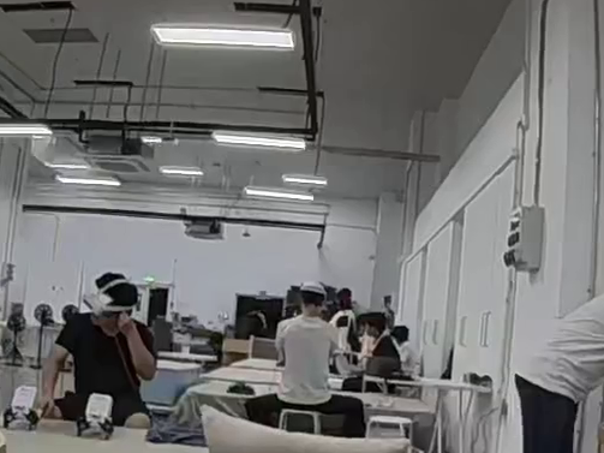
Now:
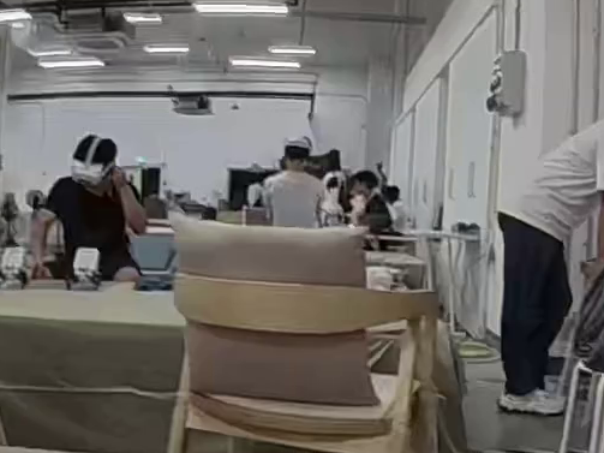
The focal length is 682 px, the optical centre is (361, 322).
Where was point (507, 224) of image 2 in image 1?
[524, 387]
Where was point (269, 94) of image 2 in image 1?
[280, 223]
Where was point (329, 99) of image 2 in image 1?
[339, 230]
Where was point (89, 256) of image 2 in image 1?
[102, 403]
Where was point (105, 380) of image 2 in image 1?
out of view
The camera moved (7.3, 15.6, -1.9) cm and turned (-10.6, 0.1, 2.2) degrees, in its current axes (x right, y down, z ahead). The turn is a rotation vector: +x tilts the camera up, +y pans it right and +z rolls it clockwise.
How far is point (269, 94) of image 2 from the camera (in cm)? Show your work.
Same point in image 1: (280, 223)
Lens distortion: too large to triangulate
Estimated depth ~ 751.9 cm
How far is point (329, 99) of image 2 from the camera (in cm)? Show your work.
Same point in image 1: (339, 230)
Lens distortion: too large to triangulate
Estimated depth ~ 776.8 cm
